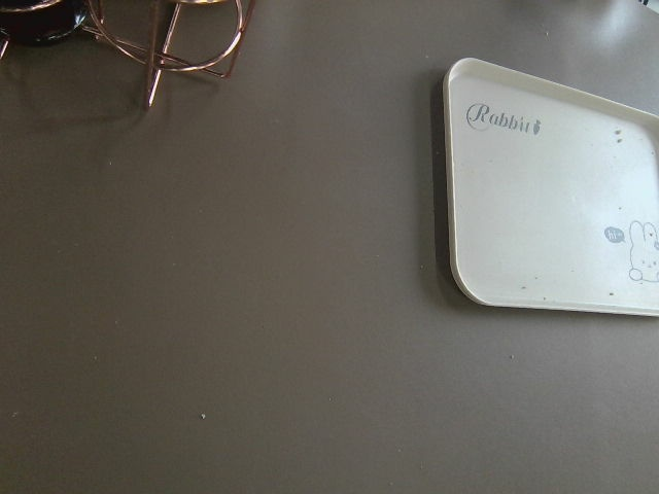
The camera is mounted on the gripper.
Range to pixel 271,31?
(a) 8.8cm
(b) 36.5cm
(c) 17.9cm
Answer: b
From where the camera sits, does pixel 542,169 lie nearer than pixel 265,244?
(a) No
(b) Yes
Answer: a
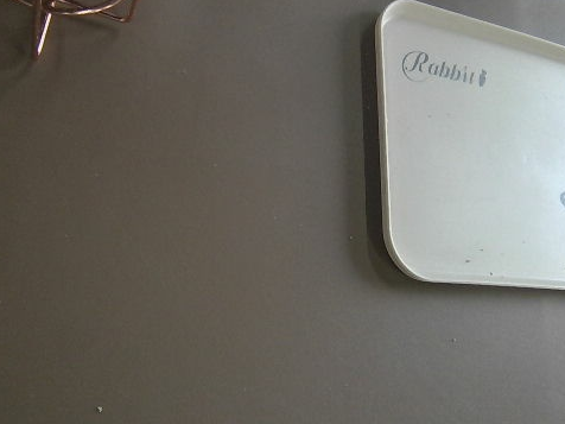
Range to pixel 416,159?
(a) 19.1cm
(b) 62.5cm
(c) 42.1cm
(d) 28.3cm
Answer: c
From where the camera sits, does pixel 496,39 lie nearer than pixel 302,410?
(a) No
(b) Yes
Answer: a
